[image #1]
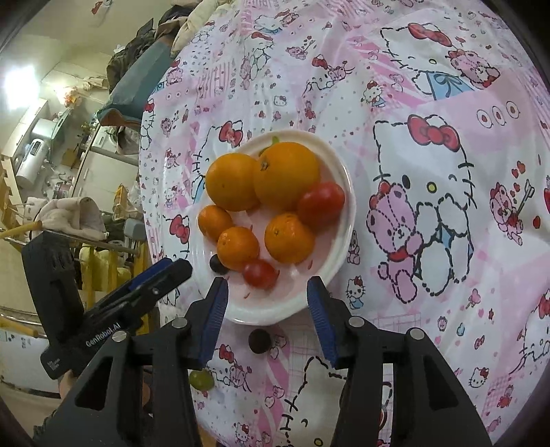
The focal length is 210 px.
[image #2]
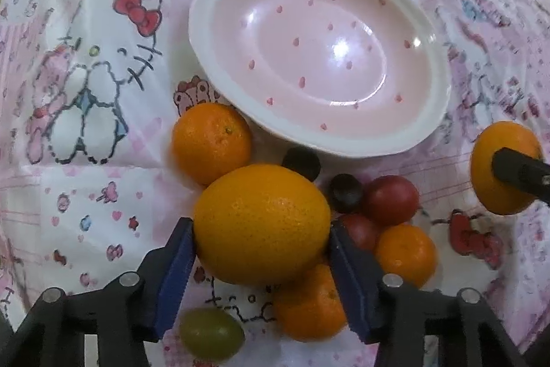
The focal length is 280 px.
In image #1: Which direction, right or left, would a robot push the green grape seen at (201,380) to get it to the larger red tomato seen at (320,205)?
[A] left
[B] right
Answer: [B] right
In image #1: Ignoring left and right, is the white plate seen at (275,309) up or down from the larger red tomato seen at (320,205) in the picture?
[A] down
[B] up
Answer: [A] down
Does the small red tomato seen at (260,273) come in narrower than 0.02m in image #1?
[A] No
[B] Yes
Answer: [A] No
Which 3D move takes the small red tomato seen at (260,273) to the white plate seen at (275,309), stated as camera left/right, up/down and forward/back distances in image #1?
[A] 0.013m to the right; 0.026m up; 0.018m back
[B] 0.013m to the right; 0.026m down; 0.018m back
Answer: [B] 0.013m to the right; 0.026m down; 0.018m back
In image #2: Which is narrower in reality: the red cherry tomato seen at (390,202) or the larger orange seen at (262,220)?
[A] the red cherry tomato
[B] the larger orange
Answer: [A] the red cherry tomato
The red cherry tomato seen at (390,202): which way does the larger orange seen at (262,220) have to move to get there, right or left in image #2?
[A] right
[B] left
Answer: [A] right
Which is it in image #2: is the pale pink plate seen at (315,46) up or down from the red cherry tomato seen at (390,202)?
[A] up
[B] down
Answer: [A] up
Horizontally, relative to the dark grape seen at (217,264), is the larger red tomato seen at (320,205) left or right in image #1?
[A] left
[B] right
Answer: [B] right
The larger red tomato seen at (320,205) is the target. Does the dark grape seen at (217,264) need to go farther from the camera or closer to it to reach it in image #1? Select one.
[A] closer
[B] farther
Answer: [A] closer
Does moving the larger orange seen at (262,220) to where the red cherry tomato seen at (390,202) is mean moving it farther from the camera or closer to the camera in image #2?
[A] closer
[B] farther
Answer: [B] farther
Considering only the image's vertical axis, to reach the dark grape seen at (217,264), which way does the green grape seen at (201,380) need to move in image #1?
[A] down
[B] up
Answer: [B] up
